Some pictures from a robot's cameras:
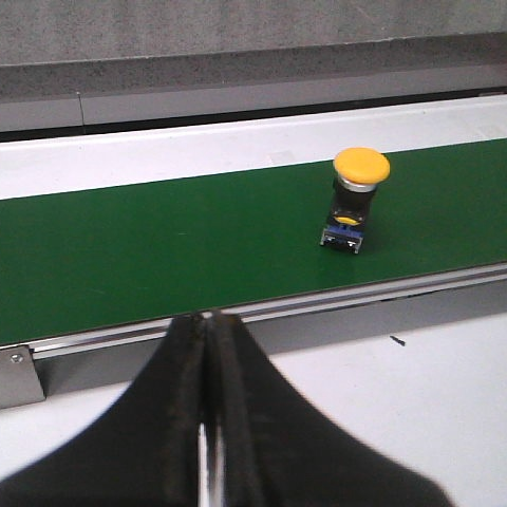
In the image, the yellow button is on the right.
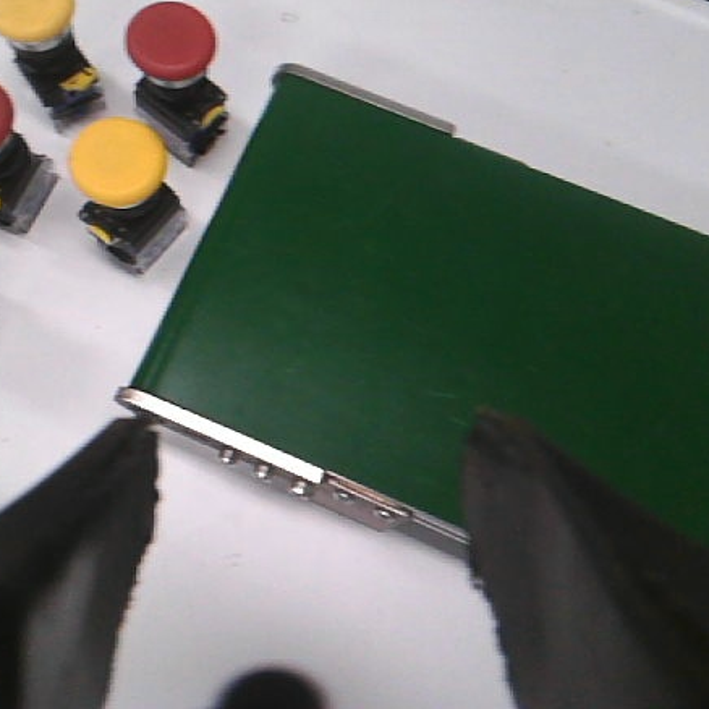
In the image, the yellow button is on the left.
